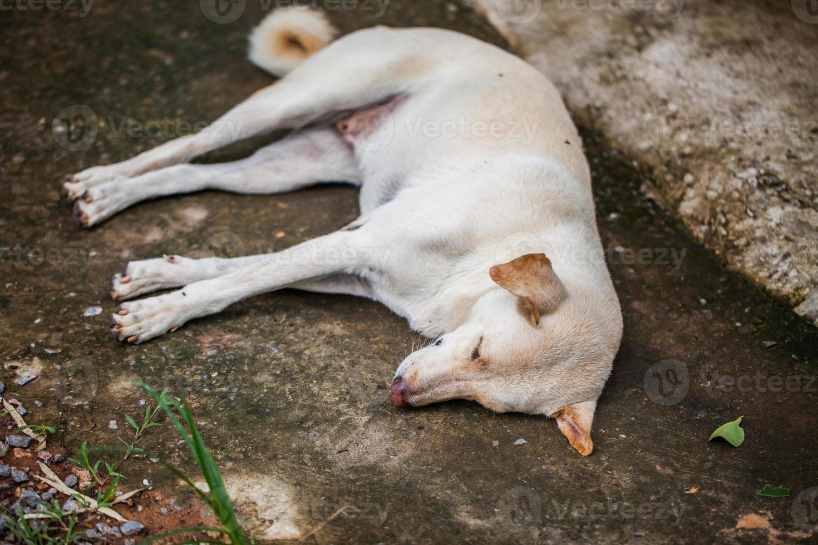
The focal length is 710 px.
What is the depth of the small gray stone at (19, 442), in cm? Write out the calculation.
Opposite edges: (6, 440), (31, 442)
True span ≈ 9.6 cm
Span in pixels = √((31 − 6)² + (442 − 440)²) = 25 px
Depth = focal length × true span ÷ span in pixels = 710 × 9.6 ÷ 25 = 272.6 cm
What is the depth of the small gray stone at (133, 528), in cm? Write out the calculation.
Opposite edges: (120, 530), (143, 524)
True span ≈ 8.1 cm
Span in pixels = √((143 − 120)² + (530 − 524)²) = 24 px
Depth = focal length × true span ÷ span in pixels = 710 × 8.1 ÷ 24 = 239.6 cm
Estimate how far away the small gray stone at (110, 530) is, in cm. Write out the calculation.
Opposite edges: (95, 527), (122, 535)
True span ≈ 9.5 cm
Span in pixels = √((122 − 95)² + (535 − 527)²) = 28 px
Depth = focal length × true span ÷ span in pixels = 710 × 9.5 ÷ 28 = 240.9 cm
